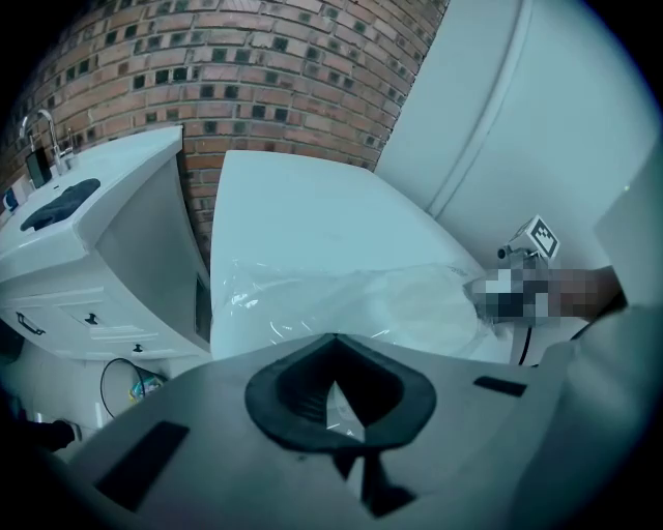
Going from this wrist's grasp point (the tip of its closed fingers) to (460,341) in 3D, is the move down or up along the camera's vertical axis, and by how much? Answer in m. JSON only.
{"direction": "down", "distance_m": 0.050}

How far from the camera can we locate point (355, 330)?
0.14 metres

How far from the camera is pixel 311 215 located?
0.24 meters

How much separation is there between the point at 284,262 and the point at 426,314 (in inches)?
6.90

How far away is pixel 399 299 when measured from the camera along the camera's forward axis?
0.17 metres

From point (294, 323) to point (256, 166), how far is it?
1.262ft

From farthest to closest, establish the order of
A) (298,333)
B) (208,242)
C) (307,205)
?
(208,242)
(307,205)
(298,333)

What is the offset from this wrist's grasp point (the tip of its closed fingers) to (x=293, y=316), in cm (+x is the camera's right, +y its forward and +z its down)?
(-4.3, 2.3, -0.4)

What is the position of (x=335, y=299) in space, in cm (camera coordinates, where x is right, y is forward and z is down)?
(0.2, 15.0, 3.8)

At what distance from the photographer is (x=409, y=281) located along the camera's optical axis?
0.20 metres

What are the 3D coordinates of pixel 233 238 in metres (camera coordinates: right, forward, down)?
(-0.113, 0.160, -0.026)

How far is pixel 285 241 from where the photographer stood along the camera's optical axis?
0.602 feet

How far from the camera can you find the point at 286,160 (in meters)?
0.42

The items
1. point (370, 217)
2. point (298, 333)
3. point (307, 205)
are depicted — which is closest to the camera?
point (298, 333)

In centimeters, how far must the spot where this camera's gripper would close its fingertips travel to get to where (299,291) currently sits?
5.9

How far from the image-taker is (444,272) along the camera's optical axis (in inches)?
10.03

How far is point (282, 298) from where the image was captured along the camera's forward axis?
5.50 inches

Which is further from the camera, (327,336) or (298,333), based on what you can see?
(298,333)

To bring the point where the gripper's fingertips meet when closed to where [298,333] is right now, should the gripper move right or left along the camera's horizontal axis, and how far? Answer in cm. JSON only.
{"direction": "left", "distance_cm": 3.7}

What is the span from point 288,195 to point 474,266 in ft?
1.64

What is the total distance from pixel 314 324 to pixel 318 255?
0.08 metres

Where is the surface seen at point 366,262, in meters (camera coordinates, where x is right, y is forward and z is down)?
(0.044, 0.203, 0.001)

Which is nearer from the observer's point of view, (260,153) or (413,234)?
(413,234)

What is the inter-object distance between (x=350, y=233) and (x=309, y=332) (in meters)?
0.16

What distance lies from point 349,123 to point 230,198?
603 mm

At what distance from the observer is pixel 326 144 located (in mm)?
558

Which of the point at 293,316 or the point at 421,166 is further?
the point at 421,166
